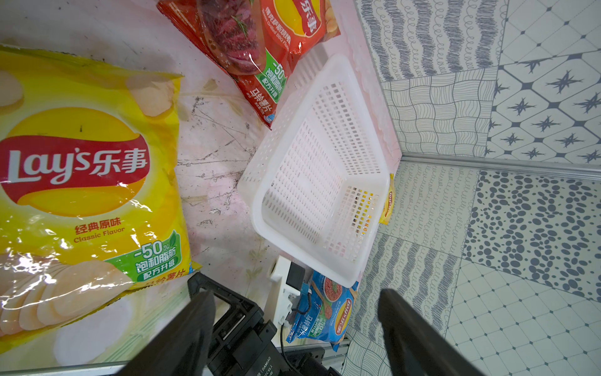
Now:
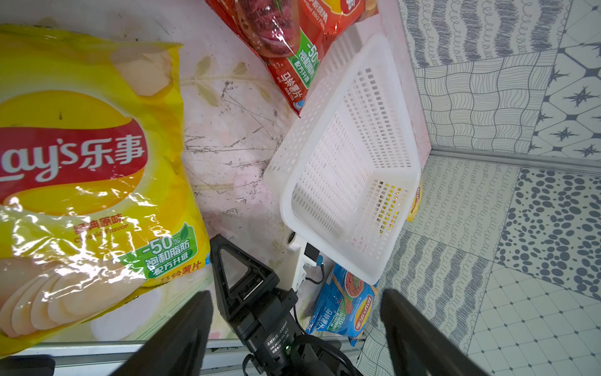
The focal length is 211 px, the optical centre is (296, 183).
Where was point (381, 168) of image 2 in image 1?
[354, 174]
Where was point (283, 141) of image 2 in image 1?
[255, 152]
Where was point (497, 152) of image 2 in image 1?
[459, 156]
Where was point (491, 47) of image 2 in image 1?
[444, 64]
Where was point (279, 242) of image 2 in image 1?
[256, 252]
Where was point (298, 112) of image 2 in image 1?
[269, 125]
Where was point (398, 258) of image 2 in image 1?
[377, 261]
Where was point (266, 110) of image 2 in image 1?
[238, 124]
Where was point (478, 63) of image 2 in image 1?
[435, 77]
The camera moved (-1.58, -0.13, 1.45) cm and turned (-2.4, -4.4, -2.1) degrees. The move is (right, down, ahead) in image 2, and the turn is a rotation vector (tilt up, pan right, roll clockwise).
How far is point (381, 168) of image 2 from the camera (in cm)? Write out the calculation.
In image 1: (354, 174)
Lens distortion: small
With the camera's turn undone = (354, 174) rotated by (2.4, 4.4, 2.1) degrees = (372, 167)
Parallax in x = 372 − 381 = -9 px, too small to triangulate
Estimated depth ≈ 50.6 cm
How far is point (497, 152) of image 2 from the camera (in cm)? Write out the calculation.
In image 1: (459, 156)
Lens distortion: small
With the camera's turn undone = (459, 156) rotated by (2.4, 4.4, 2.1) degrees = (489, 152)
Parallax in x = 489 − 497 = -8 px, too small to triangulate
Estimated depth ≈ 74.4 cm
